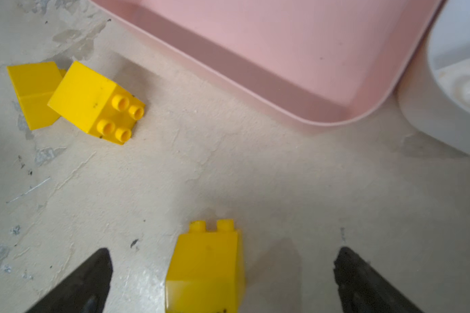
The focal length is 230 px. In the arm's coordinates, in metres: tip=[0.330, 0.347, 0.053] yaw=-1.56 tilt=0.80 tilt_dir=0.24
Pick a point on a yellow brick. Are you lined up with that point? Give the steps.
Yellow brick: at (206, 270)
Where the gripper would land if lowered vertically: (223, 264)
Error right in the picture: about -0.008 m
Error up in the picture: about -0.003 m
Picture right, in the arm's axes = (cos(yaw), sin(yaw)) = (cos(-1.56), sin(-1.56)) = (0.011, -1.000)
Picture up, in the arm's axes = (-sin(yaw), cos(yaw)) = (1.000, 0.011)
Move = error right * picture right + error up * picture up = -0.008 * (0.011, -1.000) + (-0.003) * (1.000, 0.011) = (-0.003, 0.008) m
New position = tip + move = (0.330, 0.347) + (-0.003, 0.008) = (0.327, 0.355) m
Distance to move = sqrt((-0.003)^2 + 0.008^2) = 0.009 m
Lined up (within 0.02 m)? 0.009 < 0.02, so yes
